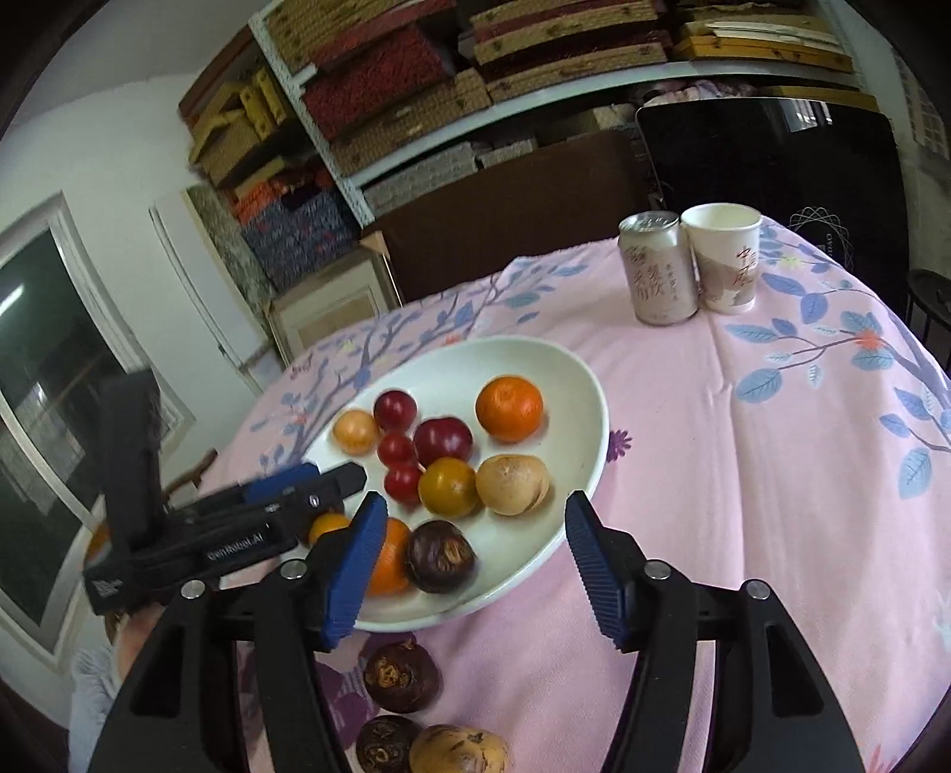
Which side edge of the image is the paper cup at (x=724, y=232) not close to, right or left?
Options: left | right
left
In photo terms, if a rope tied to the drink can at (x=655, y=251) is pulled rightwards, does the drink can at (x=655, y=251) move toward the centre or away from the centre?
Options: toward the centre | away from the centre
away from the centre
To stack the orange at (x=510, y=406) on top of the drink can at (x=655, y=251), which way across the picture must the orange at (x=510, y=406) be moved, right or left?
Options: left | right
right
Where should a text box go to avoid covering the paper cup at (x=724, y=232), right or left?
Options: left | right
left
